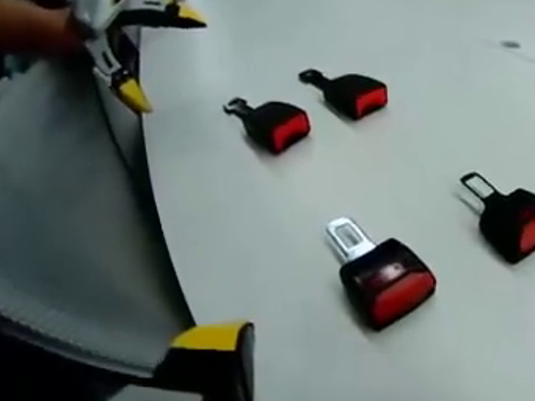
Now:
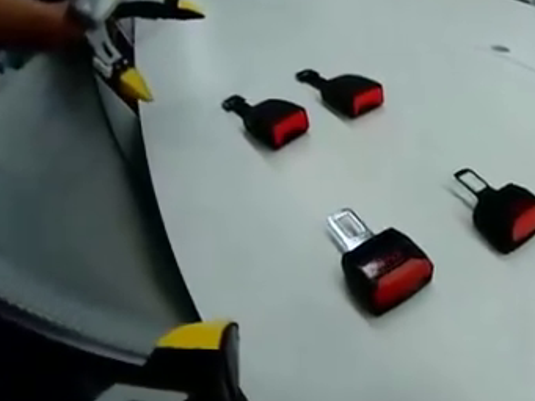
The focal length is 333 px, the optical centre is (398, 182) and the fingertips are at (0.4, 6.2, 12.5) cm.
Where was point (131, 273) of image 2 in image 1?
[130, 286]
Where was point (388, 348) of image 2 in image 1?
[388, 363]
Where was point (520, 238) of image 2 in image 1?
[528, 247]
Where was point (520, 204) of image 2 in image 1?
[529, 210]
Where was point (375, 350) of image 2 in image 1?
[375, 364]
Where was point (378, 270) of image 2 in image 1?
[377, 283]
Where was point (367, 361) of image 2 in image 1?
[367, 375]
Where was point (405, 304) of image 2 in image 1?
[406, 318]
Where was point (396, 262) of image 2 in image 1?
[396, 275]
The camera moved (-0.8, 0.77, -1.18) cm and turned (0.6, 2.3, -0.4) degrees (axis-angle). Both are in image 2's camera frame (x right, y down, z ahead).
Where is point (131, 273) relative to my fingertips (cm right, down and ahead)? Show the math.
In image 1: (130, 286)
Lens distortion: too large to triangulate
Estimated depth ≈ 19.1 cm
Right of the camera ≈ -21.0 cm
Down from the camera ≈ 7.2 cm
Offset = (right, down, depth) - fingertips = (-21.0, 7.2, 19.1) - (0.4, 6.2, 12.5) = (-21.4, 1.0, 6.6) cm
If I closed now, would that point be between the fingertips? no
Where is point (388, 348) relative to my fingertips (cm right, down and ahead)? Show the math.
In image 1: (388, 363)
Lens distortion: too large to triangulate
Estimated depth ≈ 19.1 cm
Right of the camera ≈ -0.6 cm
Down from the camera ≈ 10.5 cm
Offset = (right, down, depth) - fingertips = (-0.6, 10.5, 19.1) - (0.4, 6.2, 12.5) = (-1.0, 4.3, 6.6) cm
If I closed now, would that point be between the fingertips? no
